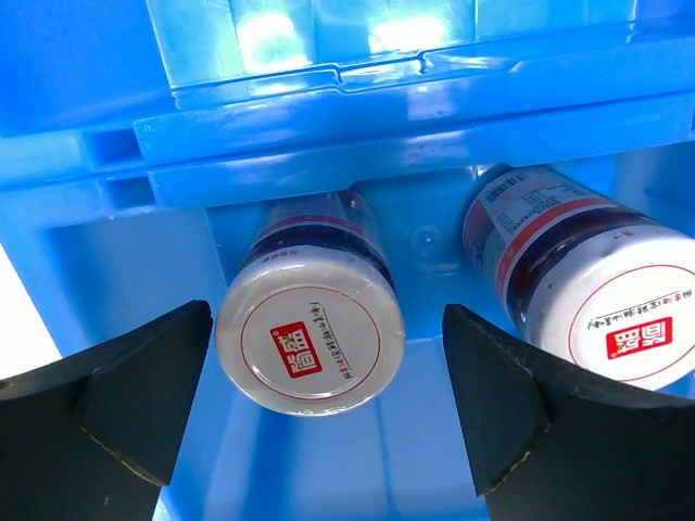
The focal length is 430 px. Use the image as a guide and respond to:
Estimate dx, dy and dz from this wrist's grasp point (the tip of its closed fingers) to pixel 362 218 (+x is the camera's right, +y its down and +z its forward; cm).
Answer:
(1.5, -3.5, 2.4)

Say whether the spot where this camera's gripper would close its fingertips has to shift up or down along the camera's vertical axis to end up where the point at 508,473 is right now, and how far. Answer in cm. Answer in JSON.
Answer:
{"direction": "down", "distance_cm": 2.8}

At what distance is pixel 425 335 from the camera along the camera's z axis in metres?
0.25

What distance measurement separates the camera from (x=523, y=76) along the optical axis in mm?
90

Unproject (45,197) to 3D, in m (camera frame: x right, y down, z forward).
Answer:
(-0.070, -0.016, 0.100)

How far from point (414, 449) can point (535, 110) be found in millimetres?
149

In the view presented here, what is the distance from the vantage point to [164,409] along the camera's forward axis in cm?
11.4

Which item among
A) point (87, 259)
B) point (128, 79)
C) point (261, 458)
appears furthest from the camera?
point (261, 458)

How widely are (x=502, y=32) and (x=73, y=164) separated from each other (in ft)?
0.57

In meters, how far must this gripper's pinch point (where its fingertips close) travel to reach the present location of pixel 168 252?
0.07

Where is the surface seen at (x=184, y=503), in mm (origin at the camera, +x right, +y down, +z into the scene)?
(-58, 90, 158)

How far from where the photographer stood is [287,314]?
0.424 feet

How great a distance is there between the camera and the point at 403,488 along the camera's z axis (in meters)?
0.17

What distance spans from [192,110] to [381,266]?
78mm

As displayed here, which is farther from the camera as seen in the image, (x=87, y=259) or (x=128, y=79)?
(x=128, y=79)

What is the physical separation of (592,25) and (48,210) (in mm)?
215

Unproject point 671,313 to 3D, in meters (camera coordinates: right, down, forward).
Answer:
(0.104, 0.015, 0.132)

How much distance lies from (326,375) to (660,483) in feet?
0.32

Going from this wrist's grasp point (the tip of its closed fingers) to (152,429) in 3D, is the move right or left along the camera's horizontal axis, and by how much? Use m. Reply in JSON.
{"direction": "left", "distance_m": 0.042}

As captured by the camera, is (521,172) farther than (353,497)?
Yes

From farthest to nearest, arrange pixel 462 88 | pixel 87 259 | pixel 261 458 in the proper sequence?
pixel 261 458 → pixel 87 259 → pixel 462 88

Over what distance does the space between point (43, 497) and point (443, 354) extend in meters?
0.20

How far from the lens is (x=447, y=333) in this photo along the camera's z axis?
14.3 centimetres

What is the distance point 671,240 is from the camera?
12.4 cm

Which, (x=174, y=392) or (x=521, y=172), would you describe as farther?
(x=521, y=172)

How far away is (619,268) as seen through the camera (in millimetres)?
125

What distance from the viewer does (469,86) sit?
91 millimetres
